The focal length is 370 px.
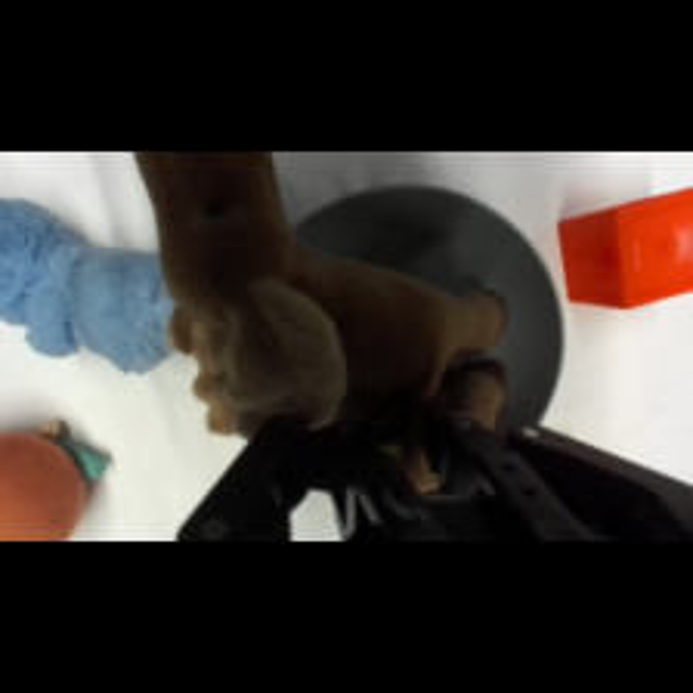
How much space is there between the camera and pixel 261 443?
107 mm

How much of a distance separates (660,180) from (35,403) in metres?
0.45

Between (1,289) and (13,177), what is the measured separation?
0.09m

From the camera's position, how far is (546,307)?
0.675 ft

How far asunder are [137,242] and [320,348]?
0.19 meters

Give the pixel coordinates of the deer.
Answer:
(332,332)

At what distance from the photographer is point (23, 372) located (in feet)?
0.83

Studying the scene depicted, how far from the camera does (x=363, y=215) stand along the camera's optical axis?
0.20 meters

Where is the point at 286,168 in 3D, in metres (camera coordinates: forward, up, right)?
(0.236, 0.115, -0.039)

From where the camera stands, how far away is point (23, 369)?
0.25m

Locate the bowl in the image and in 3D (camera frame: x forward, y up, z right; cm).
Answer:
[518,301], at (21.9, 2.9, 9.9)

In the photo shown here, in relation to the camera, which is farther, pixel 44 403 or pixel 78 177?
pixel 44 403

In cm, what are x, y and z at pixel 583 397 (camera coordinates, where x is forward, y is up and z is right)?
(27.3, -3.4, 17.2)

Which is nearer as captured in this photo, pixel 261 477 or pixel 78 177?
pixel 261 477

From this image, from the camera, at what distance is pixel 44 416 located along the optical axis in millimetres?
260

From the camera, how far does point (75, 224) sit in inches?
9.32

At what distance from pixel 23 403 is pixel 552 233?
1.243ft

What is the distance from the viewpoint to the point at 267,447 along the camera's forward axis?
106 mm
